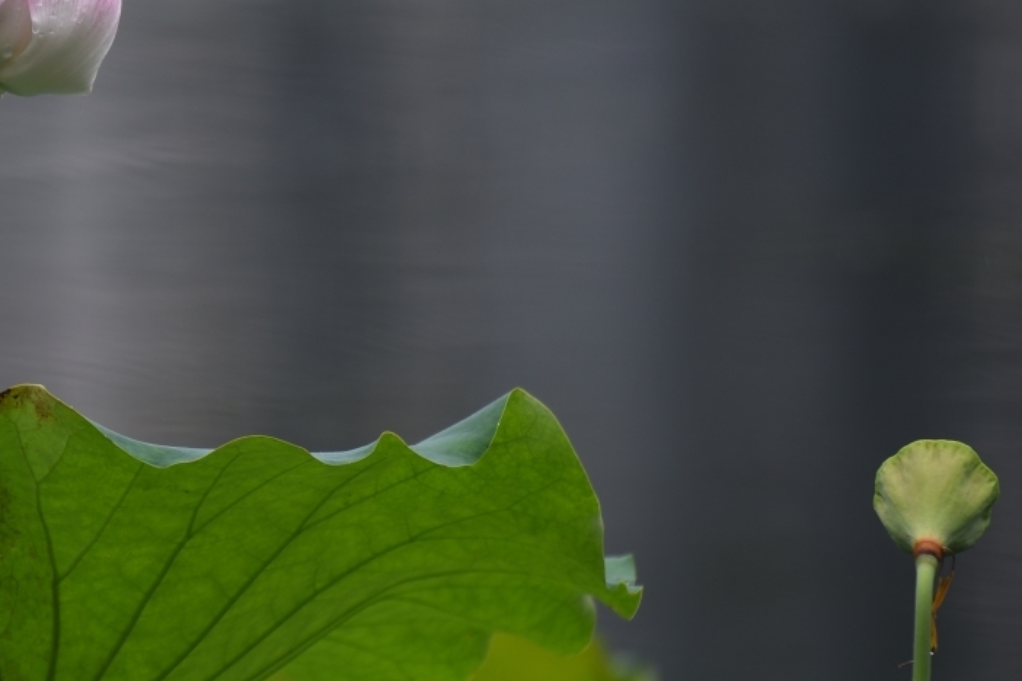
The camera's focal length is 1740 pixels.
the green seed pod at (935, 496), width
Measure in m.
0.040 m
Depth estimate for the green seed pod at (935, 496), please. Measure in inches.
22.4 in
